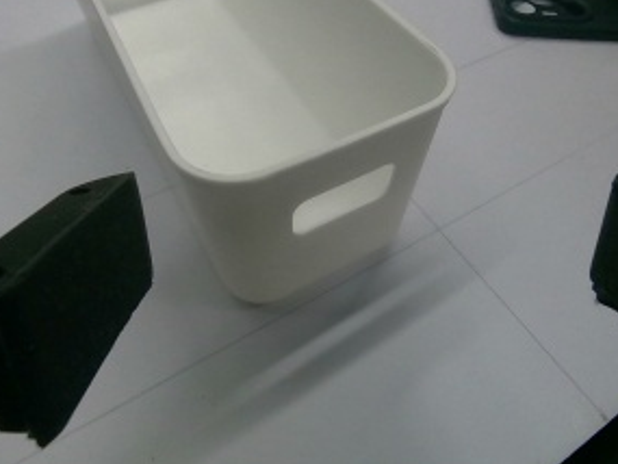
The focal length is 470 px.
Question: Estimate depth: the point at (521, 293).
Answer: Relative to the camera, the point at (521, 293) sits at a depth of 0.212 metres.

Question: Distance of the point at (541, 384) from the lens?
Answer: The estimated depth of the point at (541, 384) from the camera is 0.189 metres.

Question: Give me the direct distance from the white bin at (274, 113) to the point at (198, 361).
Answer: The distance of the white bin at (274, 113) from the point at (198, 361) is about 0.148 metres.

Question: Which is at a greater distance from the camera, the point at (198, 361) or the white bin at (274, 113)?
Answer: Between the point at (198, 361) and the white bin at (274, 113), the object deeper in the scene is the white bin at (274, 113).

